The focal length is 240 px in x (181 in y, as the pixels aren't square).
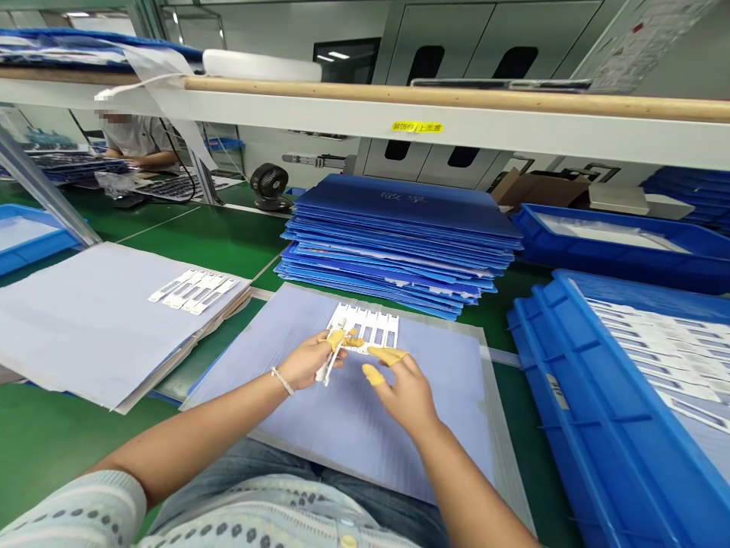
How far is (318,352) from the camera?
328 mm

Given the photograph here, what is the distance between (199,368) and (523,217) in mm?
1274

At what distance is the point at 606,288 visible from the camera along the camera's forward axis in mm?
632

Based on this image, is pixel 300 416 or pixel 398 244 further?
pixel 398 244

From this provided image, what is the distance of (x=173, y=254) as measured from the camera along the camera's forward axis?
95.4 centimetres

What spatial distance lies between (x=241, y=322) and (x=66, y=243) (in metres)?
0.68

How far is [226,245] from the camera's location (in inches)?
42.96

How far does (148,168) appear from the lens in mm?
1185

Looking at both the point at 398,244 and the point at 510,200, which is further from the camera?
the point at 510,200

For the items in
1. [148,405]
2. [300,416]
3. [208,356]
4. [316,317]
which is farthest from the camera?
[148,405]

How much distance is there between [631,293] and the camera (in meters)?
0.66

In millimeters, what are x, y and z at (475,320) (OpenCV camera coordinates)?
(584, 344, 1485)

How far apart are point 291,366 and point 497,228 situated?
53.4 centimetres

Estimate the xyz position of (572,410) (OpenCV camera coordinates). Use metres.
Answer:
(0.303, 0.276, 0.437)

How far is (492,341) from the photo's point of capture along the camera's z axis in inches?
55.01

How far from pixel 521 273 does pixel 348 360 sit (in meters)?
1.24

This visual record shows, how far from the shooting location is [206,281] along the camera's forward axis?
1.678 ft

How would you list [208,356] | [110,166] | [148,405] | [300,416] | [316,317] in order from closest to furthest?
[300,416], [208,356], [316,317], [148,405], [110,166]

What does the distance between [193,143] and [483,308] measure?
1615mm

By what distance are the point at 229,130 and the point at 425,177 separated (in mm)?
2733

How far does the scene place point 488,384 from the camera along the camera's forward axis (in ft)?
1.71

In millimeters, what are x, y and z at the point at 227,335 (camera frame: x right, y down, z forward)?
(-299, 179, 466)

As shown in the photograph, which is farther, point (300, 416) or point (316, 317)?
point (316, 317)
